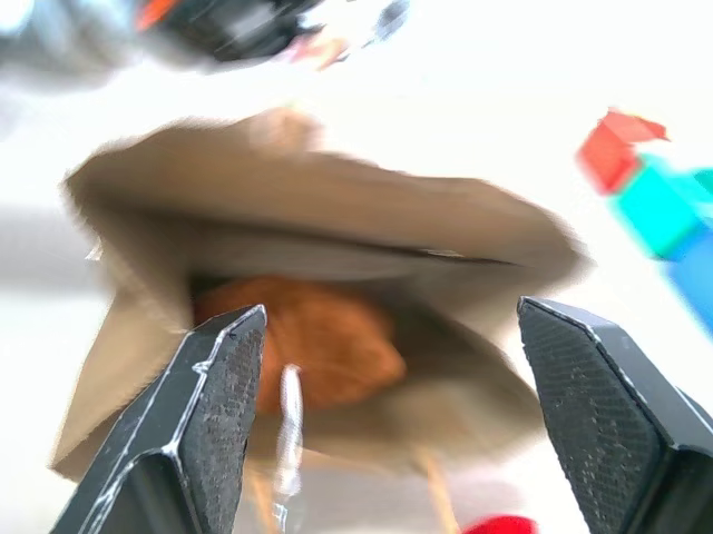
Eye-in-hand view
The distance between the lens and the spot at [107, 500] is 5.4 cm.
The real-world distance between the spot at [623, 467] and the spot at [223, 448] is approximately 6.1 cm.
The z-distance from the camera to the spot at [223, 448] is 7.2 cm.
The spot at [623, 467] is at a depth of 6.4 cm.
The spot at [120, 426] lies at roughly 6.1 cm from the camera.
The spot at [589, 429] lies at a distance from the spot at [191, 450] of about 6.3 cm.
